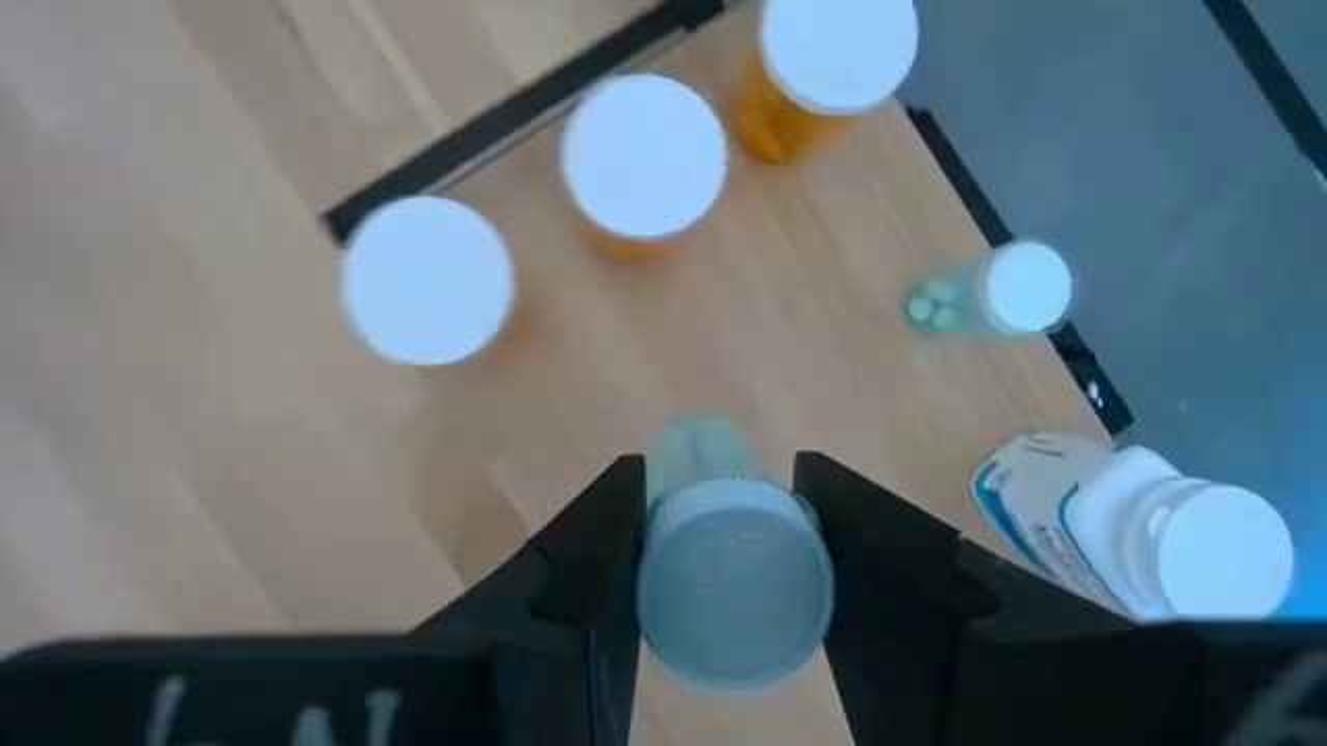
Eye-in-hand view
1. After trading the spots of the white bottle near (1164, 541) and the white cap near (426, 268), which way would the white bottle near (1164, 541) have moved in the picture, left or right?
Left.
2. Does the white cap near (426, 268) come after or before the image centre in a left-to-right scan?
Before.
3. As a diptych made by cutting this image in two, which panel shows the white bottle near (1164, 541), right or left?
Right.
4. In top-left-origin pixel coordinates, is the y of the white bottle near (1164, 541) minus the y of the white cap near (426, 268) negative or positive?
Positive.
